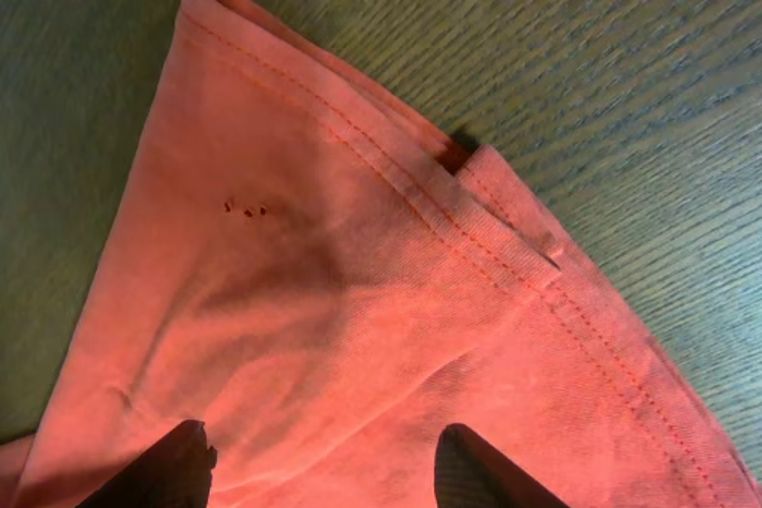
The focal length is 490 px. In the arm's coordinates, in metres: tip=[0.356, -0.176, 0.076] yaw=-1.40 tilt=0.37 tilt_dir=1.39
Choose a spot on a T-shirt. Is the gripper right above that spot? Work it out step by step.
T-shirt: pixel (351, 300)
Where the gripper would land: (402, 304)
Gap right in the picture ≈ -0.019 m
Gap up in the picture ≈ -0.001 m
Picture right, in the arm's axes = (cos(yaw), sin(yaw)) = (cos(-1.40), sin(-1.40)) = (0.170, -0.985)
Picture up, in the arm's axes = (-sin(yaw), cos(yaw)) = (0.985, 0.170)
Move = gap right × picture right + gap up × picture up = -0.019 × (0.170, -0.985) + (-0.001) × (0.985, 0.170) = (-0.004, 0.019) m
Target = tip + move = (0.356, -0.176) + (-0.004, 0.019) = (0.352, -0.157) m
Distance to move = √((-0.004)² + 0.019²) = 0.019 m
Lined up (within 0.02 m)? 0.019 < 0.02, so yes
